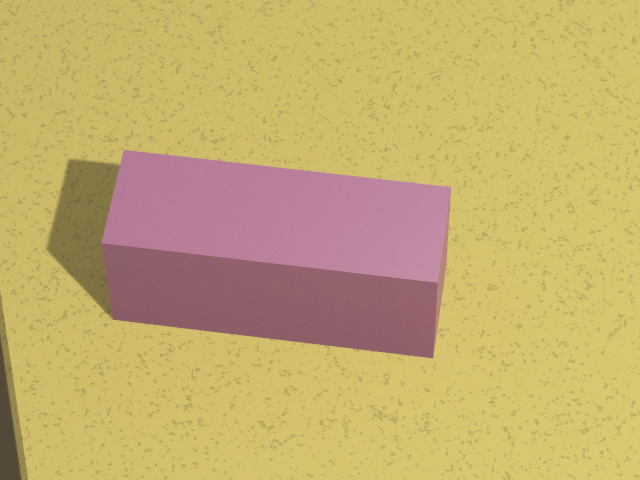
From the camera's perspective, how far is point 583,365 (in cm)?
70.7

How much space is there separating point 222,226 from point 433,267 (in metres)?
0.06

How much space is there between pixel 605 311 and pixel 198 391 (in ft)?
0.41

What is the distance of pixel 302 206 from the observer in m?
0.69

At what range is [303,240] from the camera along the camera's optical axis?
683mm

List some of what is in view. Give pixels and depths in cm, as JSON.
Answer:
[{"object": "block", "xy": [277, 253], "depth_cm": 68.0}]

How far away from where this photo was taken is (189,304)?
0.70 meters

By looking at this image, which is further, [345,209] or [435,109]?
[435,109]

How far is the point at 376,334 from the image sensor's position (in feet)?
2.30

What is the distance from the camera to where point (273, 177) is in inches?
27.38

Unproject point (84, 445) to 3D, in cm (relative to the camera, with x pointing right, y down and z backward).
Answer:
(-6.8, 6.0, -69.3)

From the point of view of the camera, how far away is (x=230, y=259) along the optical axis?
680 millimetres

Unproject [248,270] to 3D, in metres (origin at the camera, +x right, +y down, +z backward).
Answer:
(-0.021, 0.009, -0.683)

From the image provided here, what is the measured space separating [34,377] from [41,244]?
0.05 metres

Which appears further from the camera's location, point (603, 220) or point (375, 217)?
point (603, 220)

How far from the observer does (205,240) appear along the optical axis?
0.68m

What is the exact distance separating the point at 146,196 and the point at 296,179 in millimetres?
44
